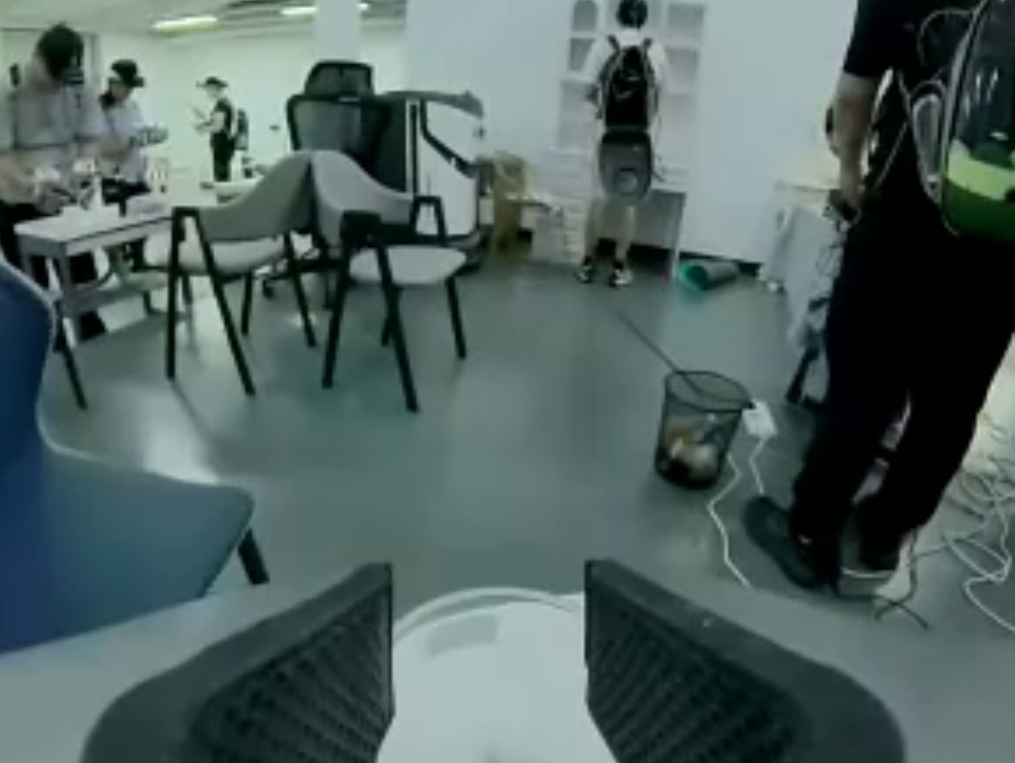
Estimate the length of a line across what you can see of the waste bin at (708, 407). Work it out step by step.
Real size: about 34.2 cm
Edge pixels: (672, 477), (714, 377)
Apparent size = sqrt((714 - 672)^2 + (477 - 377)^2) = 108 px
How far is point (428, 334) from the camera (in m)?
2.589
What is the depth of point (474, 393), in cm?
205.2
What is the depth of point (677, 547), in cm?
131.7
